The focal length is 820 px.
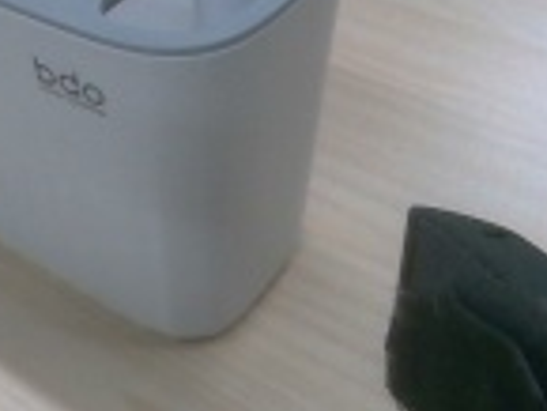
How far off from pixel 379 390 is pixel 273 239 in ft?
0.170

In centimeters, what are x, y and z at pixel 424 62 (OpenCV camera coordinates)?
(5.7, -5.7, 34.8)

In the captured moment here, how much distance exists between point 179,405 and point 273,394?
2.7 centimetres

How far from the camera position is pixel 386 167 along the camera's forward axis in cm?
30.7

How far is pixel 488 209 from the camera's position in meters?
0.296

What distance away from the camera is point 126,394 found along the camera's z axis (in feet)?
0.778

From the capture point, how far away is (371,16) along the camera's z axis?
0.367m

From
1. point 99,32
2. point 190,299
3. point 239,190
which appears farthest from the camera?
point 190,299

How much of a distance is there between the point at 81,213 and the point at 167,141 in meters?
0.049

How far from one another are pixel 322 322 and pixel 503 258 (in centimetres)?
17.3

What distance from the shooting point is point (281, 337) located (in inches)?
10.05

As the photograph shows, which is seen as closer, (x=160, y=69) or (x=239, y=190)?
(x=160, y=69)

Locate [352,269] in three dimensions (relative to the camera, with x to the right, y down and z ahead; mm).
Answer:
(23, 20, 274)

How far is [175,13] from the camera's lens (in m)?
0.201

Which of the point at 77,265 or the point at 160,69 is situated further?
the point at 77,265

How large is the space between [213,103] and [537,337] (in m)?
0.107

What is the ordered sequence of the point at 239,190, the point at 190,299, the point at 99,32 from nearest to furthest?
the point at 99,32 < the point at 239,190 < the point at 190,299

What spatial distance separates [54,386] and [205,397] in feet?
0.146

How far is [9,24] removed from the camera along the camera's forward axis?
0.176 m

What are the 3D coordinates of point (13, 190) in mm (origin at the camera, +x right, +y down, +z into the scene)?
(-76, -4, 231)

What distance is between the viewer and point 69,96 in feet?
0.597

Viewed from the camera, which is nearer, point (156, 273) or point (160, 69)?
point (160, 69)

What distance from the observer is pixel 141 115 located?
0.577 feet
